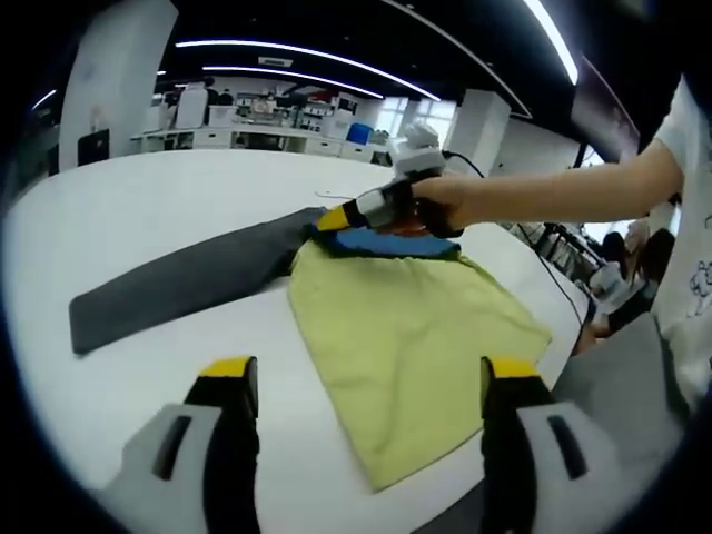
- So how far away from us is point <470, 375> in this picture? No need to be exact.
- 210mm
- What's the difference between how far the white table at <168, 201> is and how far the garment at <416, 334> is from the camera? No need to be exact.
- 92mm
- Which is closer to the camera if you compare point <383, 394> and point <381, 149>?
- Point <383, 394>
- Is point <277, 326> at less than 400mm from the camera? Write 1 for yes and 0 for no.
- 1
